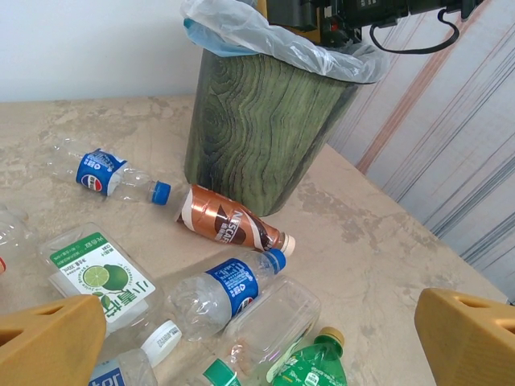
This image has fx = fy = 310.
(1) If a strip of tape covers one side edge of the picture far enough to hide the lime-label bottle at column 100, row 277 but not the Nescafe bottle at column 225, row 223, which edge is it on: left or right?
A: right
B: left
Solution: B: left
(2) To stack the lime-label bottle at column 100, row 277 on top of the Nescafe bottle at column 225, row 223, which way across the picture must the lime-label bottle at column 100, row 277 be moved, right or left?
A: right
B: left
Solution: A: right
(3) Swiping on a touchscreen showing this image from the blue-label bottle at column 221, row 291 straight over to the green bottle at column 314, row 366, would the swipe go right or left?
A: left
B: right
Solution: B: right
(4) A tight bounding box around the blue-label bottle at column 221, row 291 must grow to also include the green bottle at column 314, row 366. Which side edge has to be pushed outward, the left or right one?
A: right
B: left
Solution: A: right
